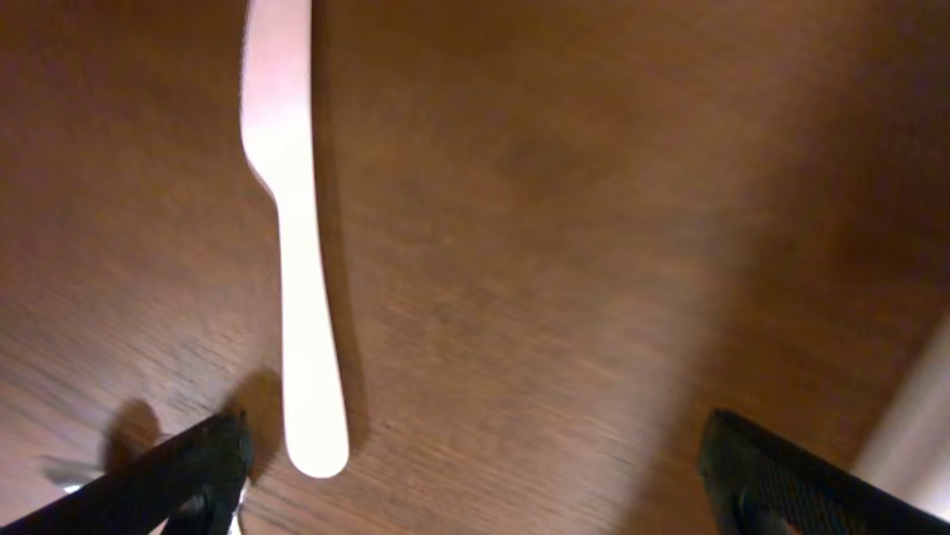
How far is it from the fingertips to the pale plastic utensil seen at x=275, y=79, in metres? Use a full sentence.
The Euclidean distance from the gripper fingertips to the pale plastic utensil seen at x=275, y=79 is 0.117 m.
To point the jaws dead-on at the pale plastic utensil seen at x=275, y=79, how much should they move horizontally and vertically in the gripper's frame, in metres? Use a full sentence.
The alignment correction needed for the pale plastic utensil seen at x=275, y=79 in the end effector's frame is 0.059 m to the left and 0.060 m up.
